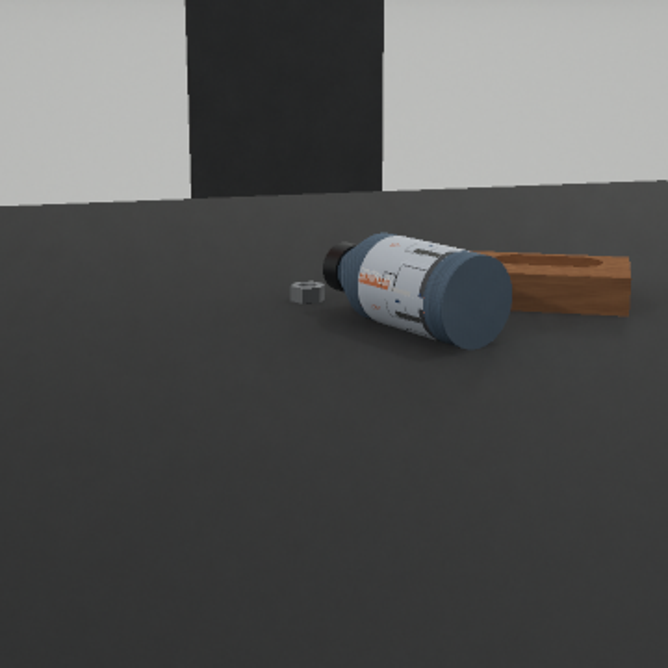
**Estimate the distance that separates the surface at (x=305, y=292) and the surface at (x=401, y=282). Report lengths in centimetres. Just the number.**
11.2

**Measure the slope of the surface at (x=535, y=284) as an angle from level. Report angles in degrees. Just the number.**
89

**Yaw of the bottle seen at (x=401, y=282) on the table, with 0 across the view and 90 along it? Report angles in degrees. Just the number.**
54

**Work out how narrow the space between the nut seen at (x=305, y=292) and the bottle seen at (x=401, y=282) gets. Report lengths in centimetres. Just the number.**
1.7

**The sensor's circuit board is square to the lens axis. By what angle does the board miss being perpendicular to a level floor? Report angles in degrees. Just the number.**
15

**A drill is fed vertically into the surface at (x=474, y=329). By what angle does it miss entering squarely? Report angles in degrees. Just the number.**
90

